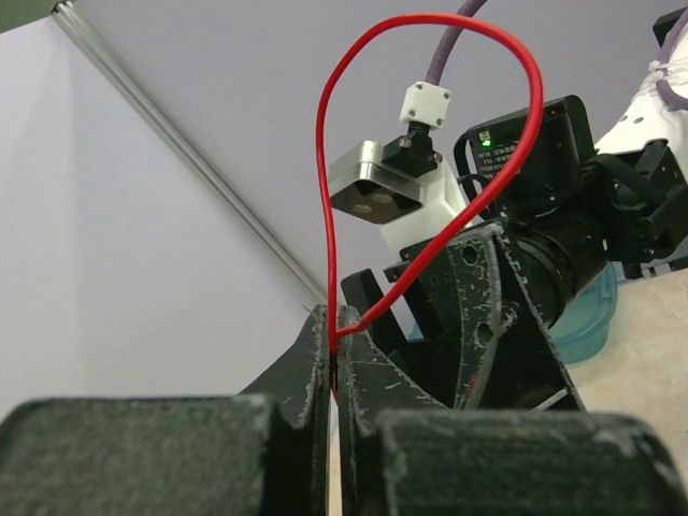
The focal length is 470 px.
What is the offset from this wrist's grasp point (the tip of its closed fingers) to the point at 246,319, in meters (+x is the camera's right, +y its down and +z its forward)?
(-0.196, 0.106, 0.792)

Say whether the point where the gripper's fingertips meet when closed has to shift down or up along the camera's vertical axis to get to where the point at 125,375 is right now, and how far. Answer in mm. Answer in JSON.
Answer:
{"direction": "down", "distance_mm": 165}

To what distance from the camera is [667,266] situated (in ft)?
2.589

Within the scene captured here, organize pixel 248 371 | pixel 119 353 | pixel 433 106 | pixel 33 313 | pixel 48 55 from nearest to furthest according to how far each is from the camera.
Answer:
pixel 248 371 → pixel 433 106 → pixel 33 313 → pixel 119 353 → pixel 48 55

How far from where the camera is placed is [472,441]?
0.038 meters

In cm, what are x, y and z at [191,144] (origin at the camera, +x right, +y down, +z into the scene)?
(-31.5, -23.4, 95.3)

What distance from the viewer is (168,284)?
827 mm

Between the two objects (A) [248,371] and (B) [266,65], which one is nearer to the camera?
(A) [248,371]

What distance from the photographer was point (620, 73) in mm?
670

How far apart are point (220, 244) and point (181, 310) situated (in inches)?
7.01

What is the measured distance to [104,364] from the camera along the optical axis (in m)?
0.697

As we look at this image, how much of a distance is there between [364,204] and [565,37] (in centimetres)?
59.0

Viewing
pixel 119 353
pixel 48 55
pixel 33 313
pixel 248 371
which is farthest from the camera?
pixel 48 55

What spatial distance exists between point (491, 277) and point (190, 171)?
2.875ft

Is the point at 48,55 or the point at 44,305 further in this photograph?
the point at 48,55

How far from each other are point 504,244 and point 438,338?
73mm

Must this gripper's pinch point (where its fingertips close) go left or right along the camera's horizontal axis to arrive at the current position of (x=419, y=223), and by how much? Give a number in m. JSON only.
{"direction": "right", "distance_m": 0.042}

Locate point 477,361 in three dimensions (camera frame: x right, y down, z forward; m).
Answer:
(0.053, 0.042, 0.187)

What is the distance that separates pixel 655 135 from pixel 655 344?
492 millimetres

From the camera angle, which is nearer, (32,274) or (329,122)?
(32,274)

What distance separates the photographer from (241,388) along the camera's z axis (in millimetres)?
83

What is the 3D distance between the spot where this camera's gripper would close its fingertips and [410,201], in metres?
0.102

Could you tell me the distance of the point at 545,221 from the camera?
271 mm

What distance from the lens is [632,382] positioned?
670mm

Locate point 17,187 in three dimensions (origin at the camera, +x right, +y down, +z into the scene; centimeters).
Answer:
(-49.0, -10.6, 68.0)

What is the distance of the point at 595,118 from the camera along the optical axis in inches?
28.21

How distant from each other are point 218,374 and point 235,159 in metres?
0.430
